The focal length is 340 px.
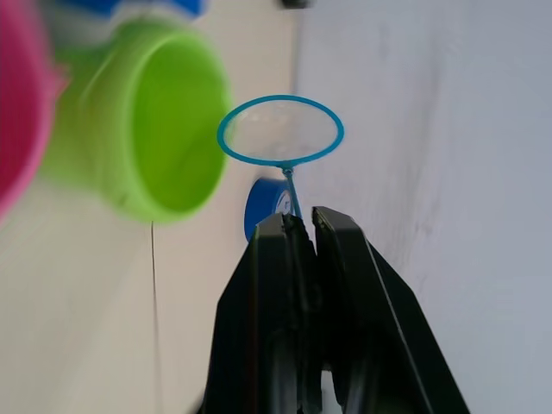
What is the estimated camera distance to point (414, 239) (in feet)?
2.170

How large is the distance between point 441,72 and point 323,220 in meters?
0.603

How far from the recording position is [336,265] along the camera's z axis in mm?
66

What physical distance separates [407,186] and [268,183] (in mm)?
281

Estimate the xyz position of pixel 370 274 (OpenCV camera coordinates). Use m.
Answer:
(0.018, 0.013, 0.064)

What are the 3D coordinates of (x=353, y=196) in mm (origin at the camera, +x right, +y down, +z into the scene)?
(155, -16, 679)

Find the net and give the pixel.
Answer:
[281,131]

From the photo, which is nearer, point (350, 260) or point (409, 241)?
point (350, 260)

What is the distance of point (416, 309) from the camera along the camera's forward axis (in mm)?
62

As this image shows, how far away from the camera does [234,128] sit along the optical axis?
197 millimetres

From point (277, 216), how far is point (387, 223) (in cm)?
62.7

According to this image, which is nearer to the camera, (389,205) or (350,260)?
(350,260)

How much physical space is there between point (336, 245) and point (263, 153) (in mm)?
122

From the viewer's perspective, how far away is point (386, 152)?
0.635 metres

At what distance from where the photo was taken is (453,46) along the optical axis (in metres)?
0.550

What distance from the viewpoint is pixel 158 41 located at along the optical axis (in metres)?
0.160

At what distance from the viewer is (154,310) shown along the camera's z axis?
332 mm
